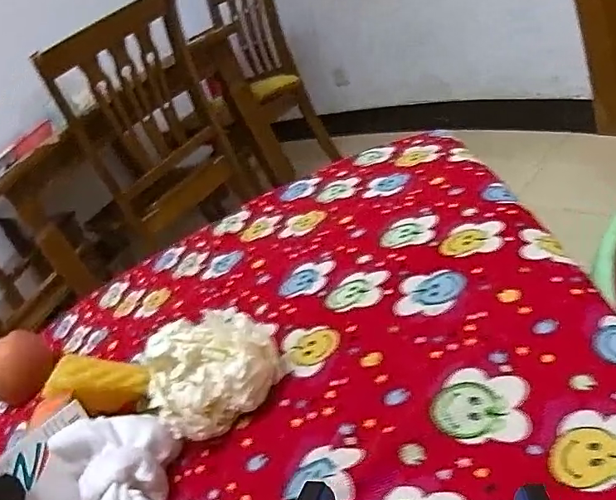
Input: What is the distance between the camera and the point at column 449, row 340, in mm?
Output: 229 millimetres
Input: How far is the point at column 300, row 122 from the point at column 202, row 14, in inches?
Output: 34 inches
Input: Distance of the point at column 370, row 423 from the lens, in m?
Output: 0.21 metres
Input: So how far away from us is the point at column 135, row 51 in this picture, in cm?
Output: 123 centimetres
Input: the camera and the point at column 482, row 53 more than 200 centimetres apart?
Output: nope
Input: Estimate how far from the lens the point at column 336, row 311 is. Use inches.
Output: 12 inches
